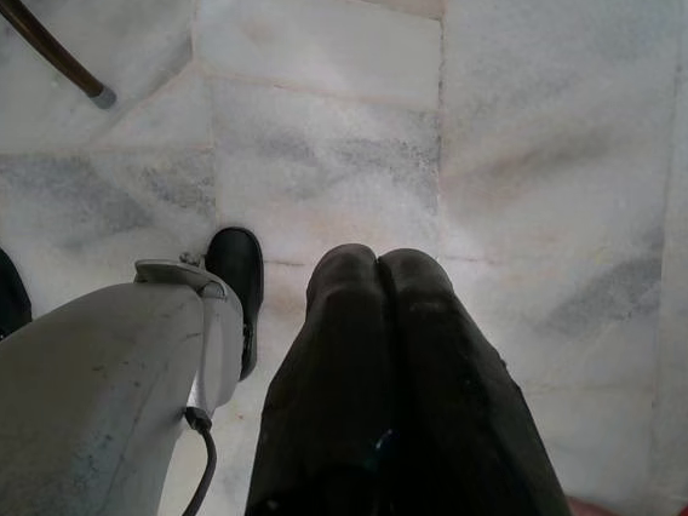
Input: Estimate the distance from the camera to the point at x=410, y=239.
Output: 25.1 in
Input: What's the depth to the pale marble floor at x=560, y=135?
Output: 25.1 in
Input: In this picture, how far from the camera is the point at x=6, y=51?
Output: 22.0 in
Input: Nearer to camera: the point at x=512, y=233, or the point at x=130, y=391?
Output: the point at x=130, y=391
Input: How far does the point at x=578, y=448 lie from the point of view of this shot?
Output: 27.6 in
